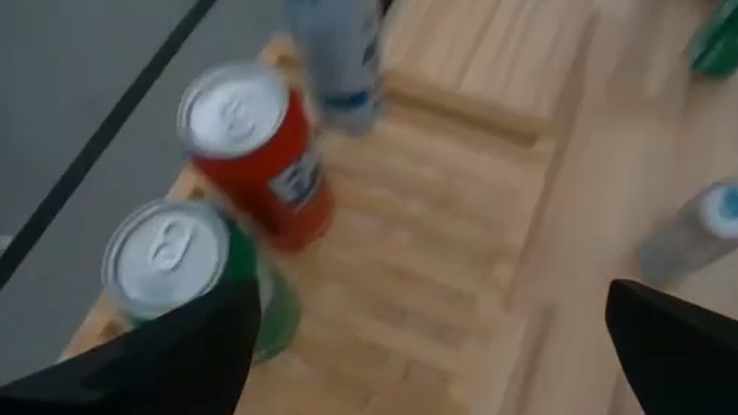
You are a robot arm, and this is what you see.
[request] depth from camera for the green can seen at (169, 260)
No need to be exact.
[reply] 21 centimeters
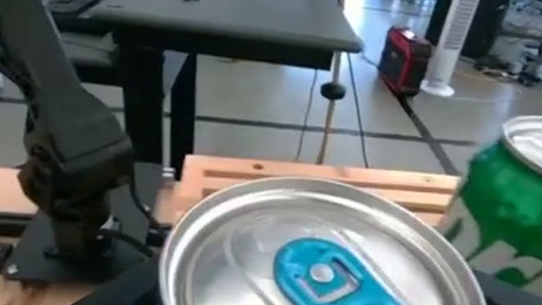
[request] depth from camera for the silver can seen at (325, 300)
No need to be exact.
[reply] 7 centimeters
